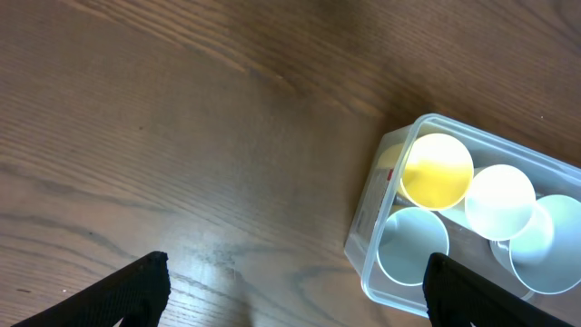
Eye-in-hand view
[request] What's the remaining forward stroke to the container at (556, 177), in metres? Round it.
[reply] ~0.21 m
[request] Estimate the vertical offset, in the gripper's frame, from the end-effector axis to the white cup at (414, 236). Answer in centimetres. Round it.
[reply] Down 14 cm
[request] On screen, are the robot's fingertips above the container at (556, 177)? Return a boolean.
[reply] False
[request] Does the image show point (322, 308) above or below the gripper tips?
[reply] Below
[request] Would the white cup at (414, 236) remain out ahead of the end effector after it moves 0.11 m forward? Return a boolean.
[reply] True
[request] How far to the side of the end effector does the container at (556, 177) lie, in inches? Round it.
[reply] Right 11 in
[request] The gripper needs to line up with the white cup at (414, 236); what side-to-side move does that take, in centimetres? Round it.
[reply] Right 13 cm
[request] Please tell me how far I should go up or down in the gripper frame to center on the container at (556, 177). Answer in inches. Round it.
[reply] Down 3 in
